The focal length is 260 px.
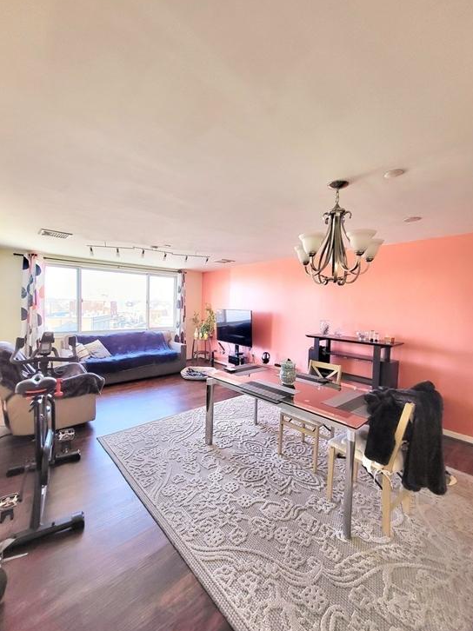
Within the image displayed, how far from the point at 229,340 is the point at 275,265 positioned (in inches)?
73.0

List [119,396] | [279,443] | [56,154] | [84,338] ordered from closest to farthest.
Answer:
[56,154] < [279,443] < [119,396] < [84,338]

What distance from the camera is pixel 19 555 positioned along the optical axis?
160cm

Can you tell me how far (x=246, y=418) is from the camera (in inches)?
137

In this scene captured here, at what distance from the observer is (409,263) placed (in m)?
3.43

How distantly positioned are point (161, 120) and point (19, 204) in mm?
2002

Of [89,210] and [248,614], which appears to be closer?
[248,614]

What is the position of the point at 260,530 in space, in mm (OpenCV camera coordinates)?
(162, 1450, 1802)

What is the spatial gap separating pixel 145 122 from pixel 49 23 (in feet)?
1.58

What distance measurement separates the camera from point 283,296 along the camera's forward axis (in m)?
4.94

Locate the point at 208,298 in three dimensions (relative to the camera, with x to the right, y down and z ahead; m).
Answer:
(-0.76, -0.47, 6.98)

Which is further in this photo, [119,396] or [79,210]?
[119,396]

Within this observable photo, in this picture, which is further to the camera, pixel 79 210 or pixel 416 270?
pixel 416 270

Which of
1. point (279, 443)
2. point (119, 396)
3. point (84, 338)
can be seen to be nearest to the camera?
point (279, 443)

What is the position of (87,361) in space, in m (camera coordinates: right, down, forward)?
(-2.61, 0.80, 4.57)

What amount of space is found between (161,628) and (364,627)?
3.15 ft

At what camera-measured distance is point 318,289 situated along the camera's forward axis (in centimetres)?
440

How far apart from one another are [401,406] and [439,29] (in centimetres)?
176

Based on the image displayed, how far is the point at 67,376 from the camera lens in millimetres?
3554

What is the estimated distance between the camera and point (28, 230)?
3.30 m

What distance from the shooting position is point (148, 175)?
181 centimetres

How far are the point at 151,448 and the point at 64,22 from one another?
301 centimetres

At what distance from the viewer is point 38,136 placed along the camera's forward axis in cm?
139
